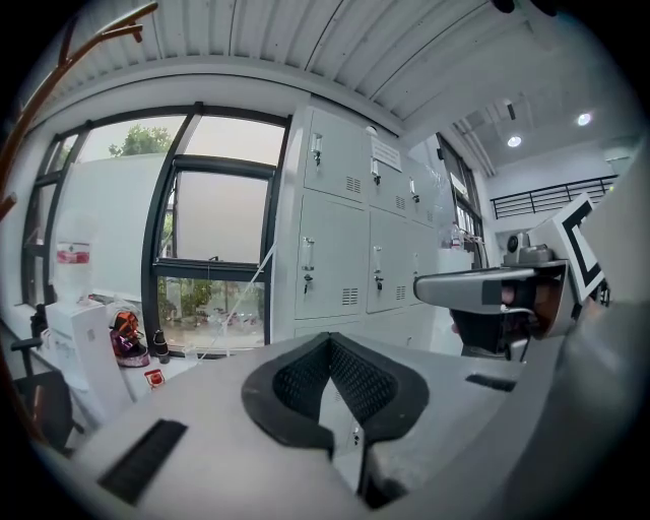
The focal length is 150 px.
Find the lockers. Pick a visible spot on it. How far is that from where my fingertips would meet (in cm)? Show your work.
Where the fingertips would meet: pixel (336, 328), depth ≈ 11.0 cm
Lockers: pixel (335, 234), depth ≈ 54.7 cm
Forward = object depth − fingertip depth = 54.7 − 11.0 = 43.7 cm
Right of the fingertips ≈ 2.6 cm
Down from the fingertips ≈ -14.1 cm
Total distance = √(forward² + right² + down²) = √(43.7² + 2.6² + (-14.1)²) = 46.0 cm
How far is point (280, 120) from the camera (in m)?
1.201
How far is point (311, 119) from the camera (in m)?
0.524
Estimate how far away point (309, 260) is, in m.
0.501
